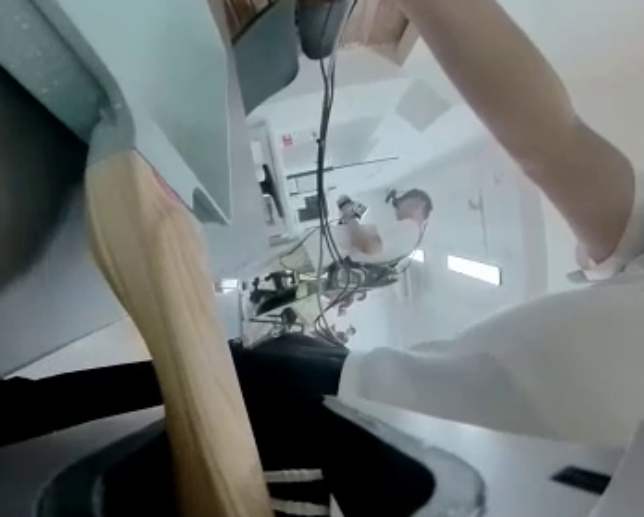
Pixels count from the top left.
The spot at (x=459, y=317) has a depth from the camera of 398.8 cm.
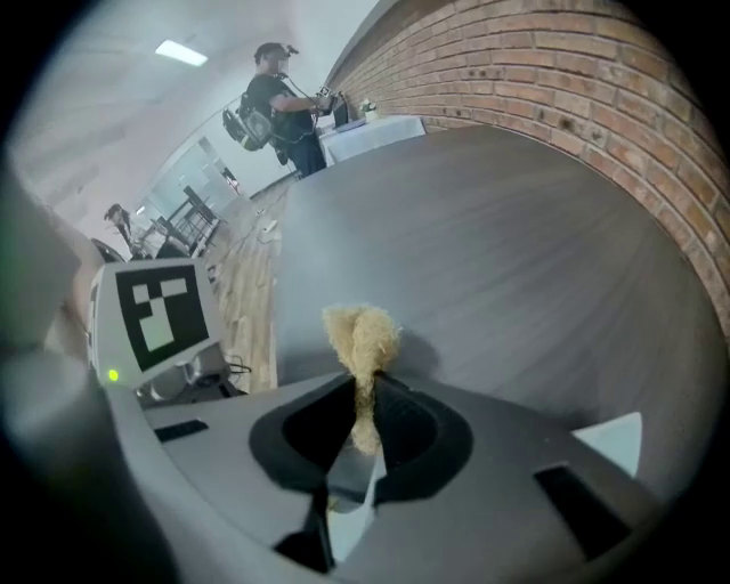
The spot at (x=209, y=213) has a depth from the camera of 288.8 cm.
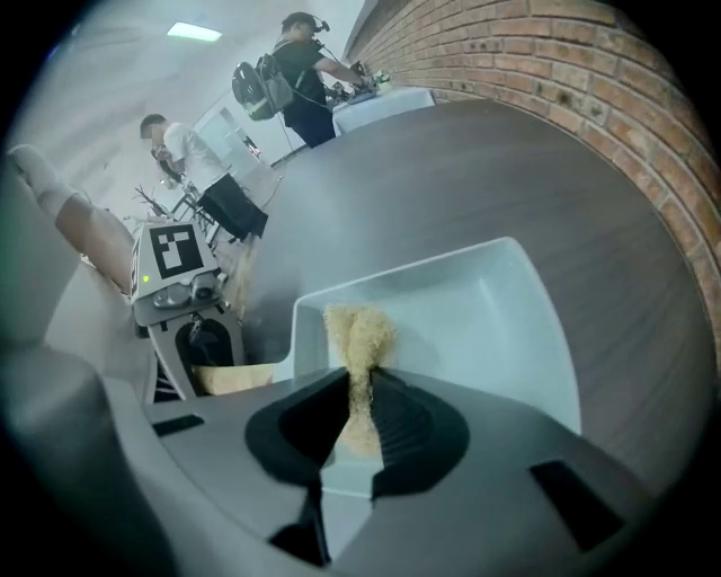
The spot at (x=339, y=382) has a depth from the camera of 9.4 cm.
